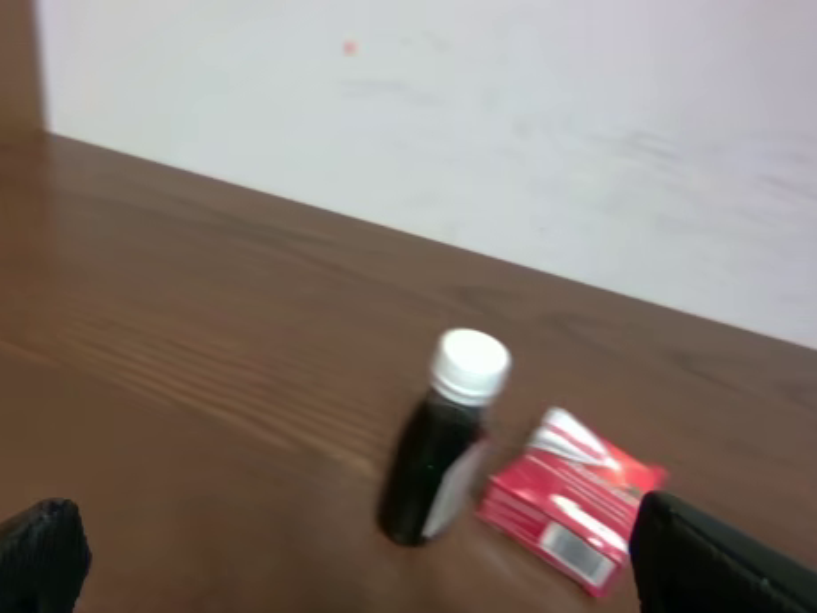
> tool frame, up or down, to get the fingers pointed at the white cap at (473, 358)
Go down.
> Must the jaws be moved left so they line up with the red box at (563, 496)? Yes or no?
no
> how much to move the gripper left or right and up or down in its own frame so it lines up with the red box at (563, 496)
You'd move 111 millimetres right and 134 millimetres down.
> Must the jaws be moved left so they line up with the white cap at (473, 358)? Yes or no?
no
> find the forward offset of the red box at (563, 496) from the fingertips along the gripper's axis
Around 150 millimetres to go.
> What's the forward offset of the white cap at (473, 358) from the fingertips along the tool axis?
Roughly 141 millimetres.
